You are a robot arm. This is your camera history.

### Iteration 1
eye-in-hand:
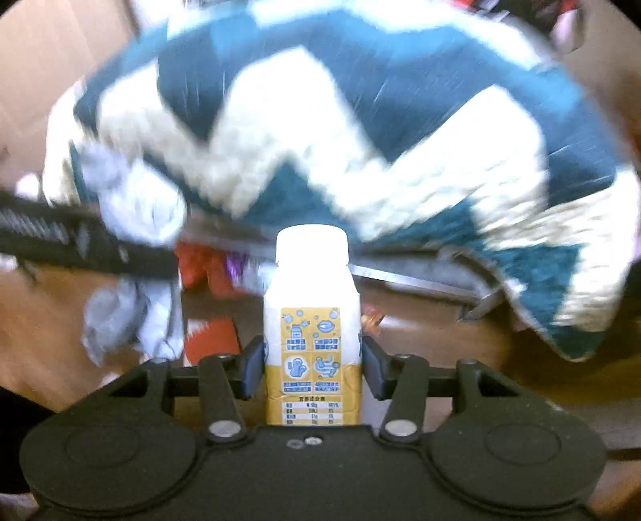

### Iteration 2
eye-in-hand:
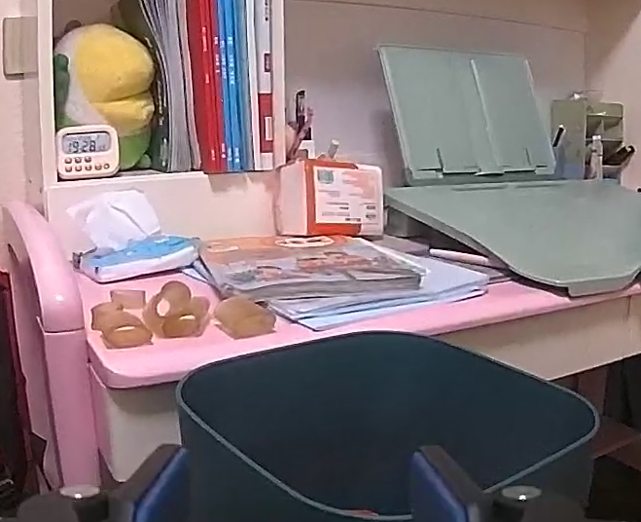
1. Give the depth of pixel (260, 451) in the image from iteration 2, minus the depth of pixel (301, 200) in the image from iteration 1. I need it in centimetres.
24.6
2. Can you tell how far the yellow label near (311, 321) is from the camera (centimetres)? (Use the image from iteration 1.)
11.8
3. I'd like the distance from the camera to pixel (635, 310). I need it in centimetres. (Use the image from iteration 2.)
74.1
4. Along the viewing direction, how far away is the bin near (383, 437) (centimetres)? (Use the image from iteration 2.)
55.8
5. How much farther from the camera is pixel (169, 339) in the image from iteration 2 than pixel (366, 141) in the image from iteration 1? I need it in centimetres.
34.9
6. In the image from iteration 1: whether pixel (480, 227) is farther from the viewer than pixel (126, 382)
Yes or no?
yes
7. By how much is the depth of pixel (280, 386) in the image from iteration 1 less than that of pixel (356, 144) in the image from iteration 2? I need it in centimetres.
104.4
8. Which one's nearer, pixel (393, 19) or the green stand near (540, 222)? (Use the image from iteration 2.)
green stand near (540, 222)
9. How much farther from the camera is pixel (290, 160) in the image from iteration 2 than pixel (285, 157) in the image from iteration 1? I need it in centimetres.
71.6
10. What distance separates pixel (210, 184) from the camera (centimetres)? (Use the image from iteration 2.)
86.1
